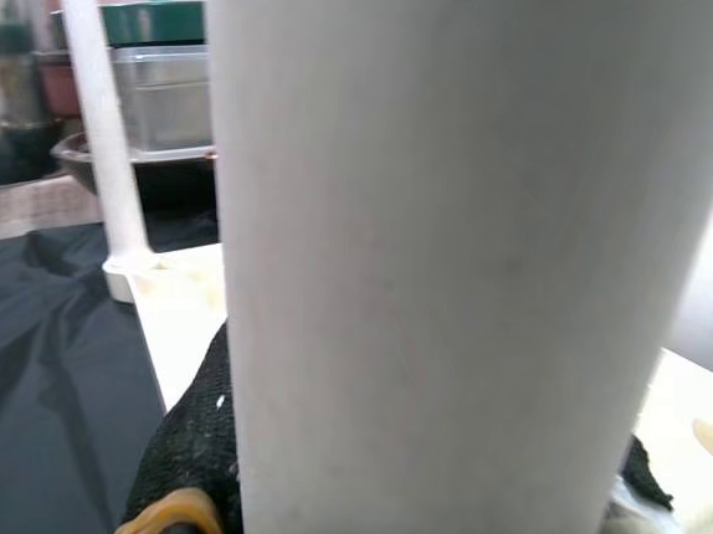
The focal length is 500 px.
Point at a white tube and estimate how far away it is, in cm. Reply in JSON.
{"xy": [129, 250], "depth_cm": 37.0}
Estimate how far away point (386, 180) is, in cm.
4.7
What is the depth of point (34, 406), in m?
0.286
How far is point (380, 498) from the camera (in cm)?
5.9
